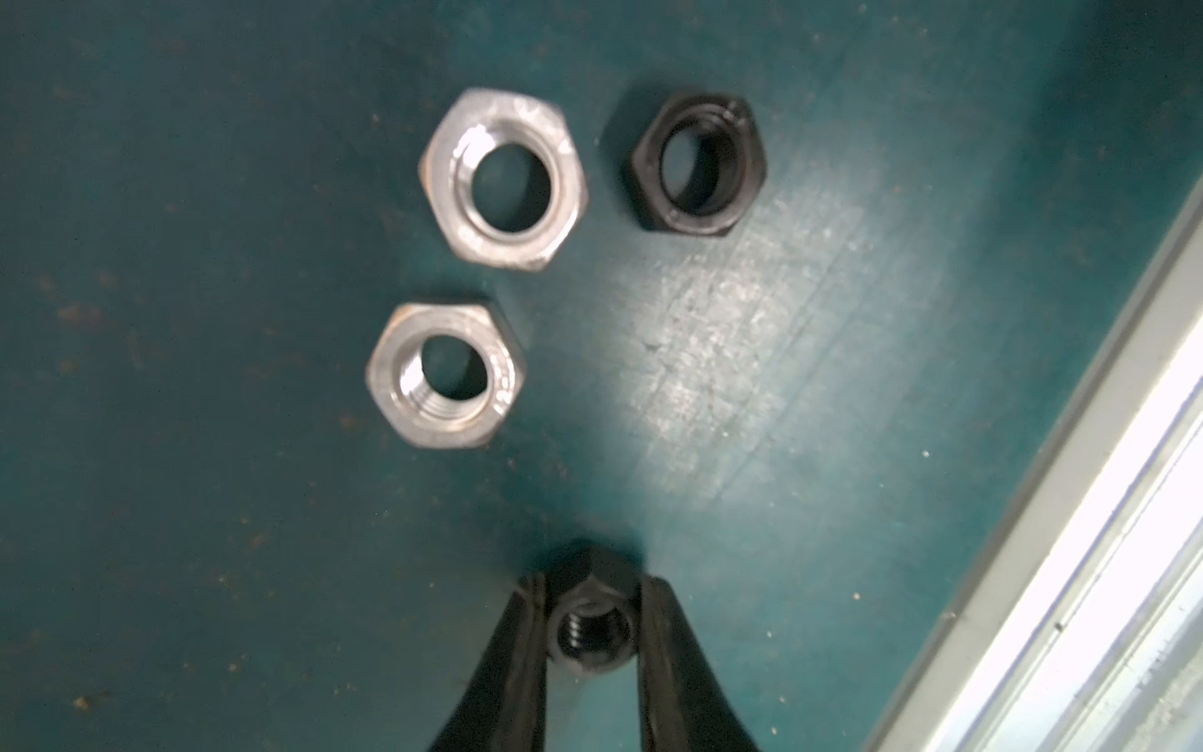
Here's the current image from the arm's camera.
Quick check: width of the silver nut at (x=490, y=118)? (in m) roughly 0.025 meters
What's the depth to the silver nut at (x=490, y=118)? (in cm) roughly 6.3 centimeters
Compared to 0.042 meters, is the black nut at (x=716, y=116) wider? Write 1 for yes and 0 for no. 0
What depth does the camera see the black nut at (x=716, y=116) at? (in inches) roughly 2.6 inches
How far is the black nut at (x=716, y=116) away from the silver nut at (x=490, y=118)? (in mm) roughly 35 millimeters
